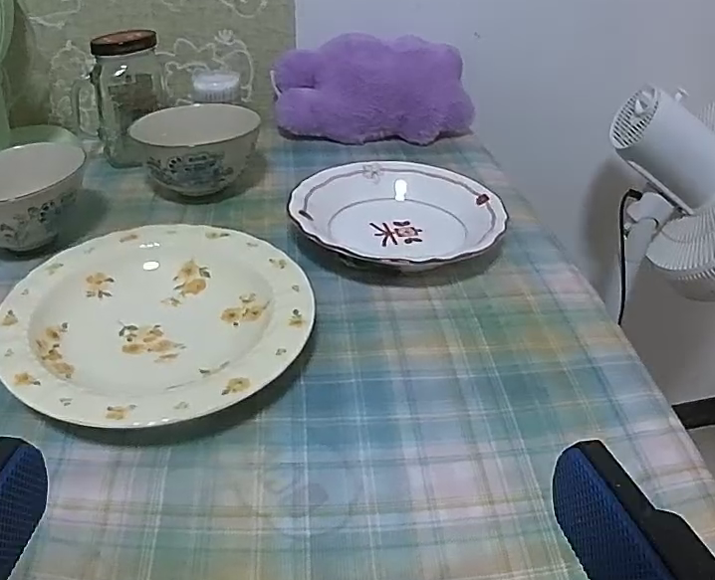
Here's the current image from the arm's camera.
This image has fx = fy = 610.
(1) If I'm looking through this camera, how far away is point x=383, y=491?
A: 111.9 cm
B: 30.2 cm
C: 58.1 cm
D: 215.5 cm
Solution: B
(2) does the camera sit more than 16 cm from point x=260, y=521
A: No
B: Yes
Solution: B
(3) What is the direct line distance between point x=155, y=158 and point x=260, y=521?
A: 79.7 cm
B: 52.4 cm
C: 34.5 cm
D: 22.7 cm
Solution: C
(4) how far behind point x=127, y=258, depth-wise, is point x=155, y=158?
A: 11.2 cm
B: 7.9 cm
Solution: B
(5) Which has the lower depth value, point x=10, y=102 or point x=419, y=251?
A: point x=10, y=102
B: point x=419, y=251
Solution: B
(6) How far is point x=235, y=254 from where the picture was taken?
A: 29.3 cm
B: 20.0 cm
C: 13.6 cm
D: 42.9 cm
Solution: D
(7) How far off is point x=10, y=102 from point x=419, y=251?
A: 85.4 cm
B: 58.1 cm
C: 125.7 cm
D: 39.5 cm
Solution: B
